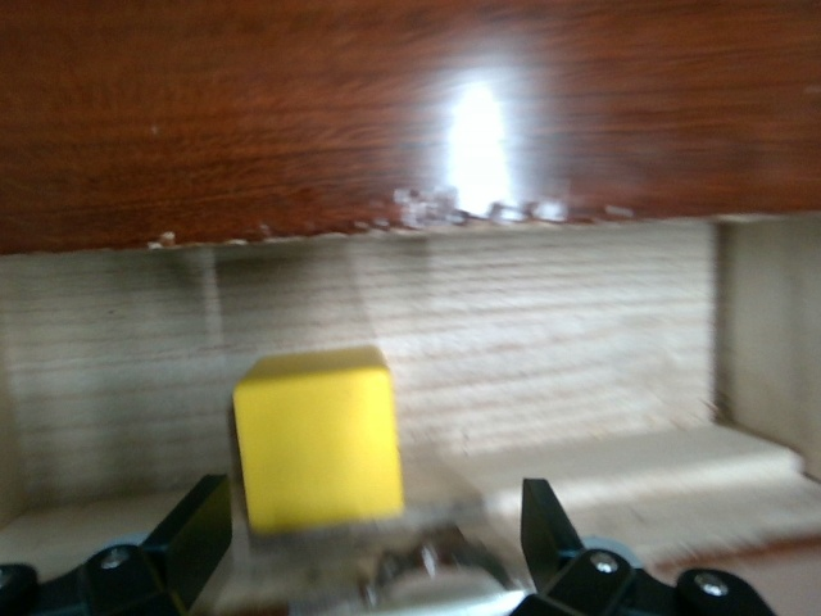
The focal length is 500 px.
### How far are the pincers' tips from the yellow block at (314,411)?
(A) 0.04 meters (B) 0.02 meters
(A) 0.04 meters

